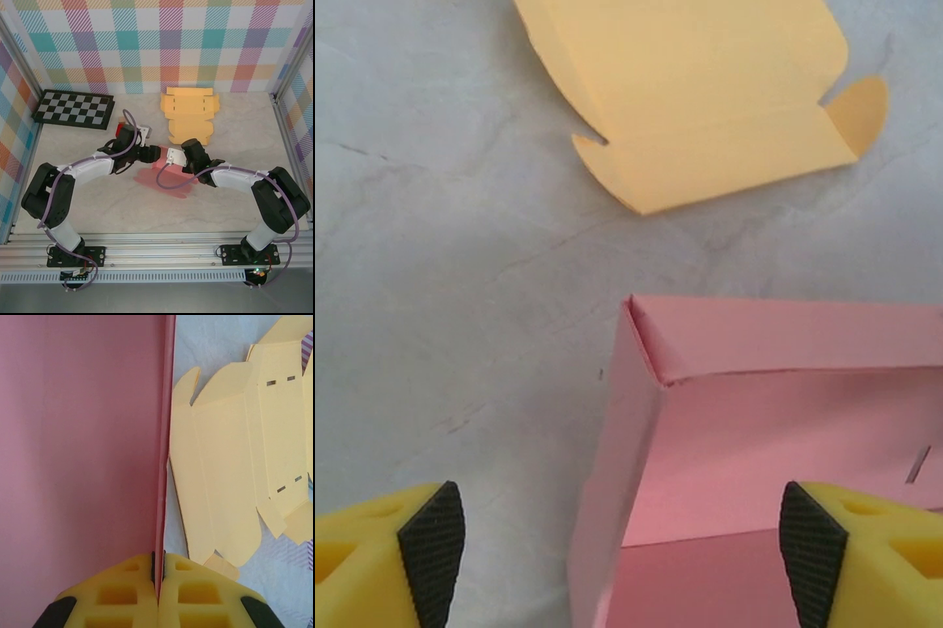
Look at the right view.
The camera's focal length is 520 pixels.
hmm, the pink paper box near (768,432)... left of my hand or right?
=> Right.
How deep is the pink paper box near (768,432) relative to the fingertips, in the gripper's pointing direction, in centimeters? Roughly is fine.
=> 8 cm.
